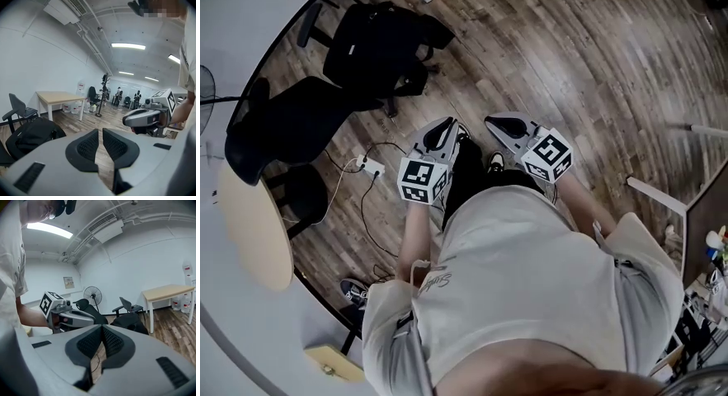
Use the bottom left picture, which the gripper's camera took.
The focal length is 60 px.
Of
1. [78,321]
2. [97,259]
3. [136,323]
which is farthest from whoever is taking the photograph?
[97,259]

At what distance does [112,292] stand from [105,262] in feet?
3.898

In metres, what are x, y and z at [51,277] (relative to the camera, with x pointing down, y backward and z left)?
(-0.788, -1.911, 1.843)

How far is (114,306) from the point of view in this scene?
2238 mm

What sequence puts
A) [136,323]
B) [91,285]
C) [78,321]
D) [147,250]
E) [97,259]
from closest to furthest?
[78,321]
[136,323]
[147,250]
[97,259]
[91,285]

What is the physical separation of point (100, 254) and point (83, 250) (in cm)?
98.5

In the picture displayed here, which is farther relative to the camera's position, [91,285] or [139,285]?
[91,285]

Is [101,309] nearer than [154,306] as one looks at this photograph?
No

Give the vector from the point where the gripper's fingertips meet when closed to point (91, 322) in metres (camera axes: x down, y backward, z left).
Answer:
(0.022, -0.055, 0.022)

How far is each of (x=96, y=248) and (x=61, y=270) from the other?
1.856m

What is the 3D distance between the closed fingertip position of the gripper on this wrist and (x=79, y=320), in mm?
78

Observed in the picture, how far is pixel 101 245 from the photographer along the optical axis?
72.72 inches

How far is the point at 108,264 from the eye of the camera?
1.979 meters

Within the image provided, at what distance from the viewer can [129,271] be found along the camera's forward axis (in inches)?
63.76

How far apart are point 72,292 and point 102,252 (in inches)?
85.56

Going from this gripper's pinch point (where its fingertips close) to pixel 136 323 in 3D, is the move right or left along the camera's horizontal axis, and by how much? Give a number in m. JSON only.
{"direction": "right", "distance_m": 0.309}

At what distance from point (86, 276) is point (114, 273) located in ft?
4.698

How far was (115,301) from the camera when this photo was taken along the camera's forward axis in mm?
2161

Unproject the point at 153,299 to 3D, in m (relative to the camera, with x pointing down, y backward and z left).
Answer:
(0.029, -0.679, -0.875)

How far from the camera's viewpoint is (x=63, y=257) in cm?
214.7

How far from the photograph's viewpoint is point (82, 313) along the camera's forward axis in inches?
9.44

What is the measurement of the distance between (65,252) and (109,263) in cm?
175.9

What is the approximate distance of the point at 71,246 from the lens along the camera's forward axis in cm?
183.4

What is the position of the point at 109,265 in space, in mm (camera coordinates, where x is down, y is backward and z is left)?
(-1235, -1962, -410)

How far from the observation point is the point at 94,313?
98.3 cm

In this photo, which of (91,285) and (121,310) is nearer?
(121,310)

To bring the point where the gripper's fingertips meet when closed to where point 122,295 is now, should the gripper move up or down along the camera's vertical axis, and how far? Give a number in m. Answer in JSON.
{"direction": "up", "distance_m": 0.122}
